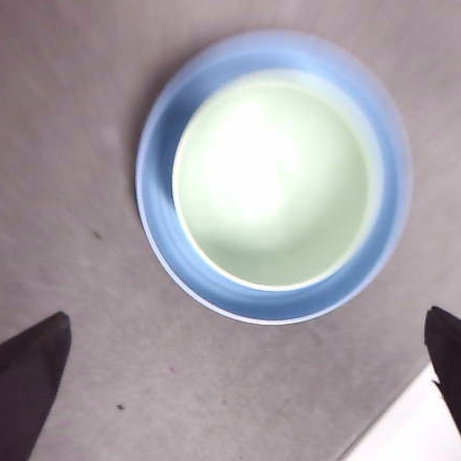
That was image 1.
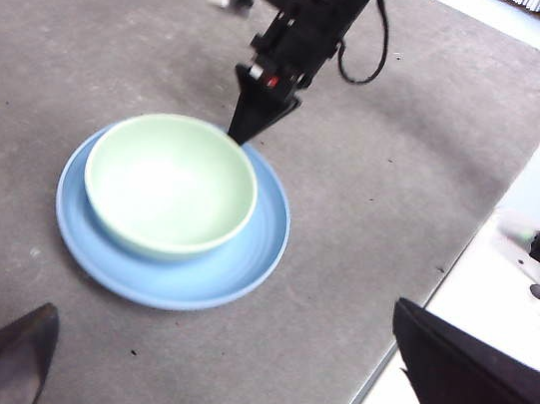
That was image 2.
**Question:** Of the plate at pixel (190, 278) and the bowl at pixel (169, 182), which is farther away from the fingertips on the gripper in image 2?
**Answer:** bowl

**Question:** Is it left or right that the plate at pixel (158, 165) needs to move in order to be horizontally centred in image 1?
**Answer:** right

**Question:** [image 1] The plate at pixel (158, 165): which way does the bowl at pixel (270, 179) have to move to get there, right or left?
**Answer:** left

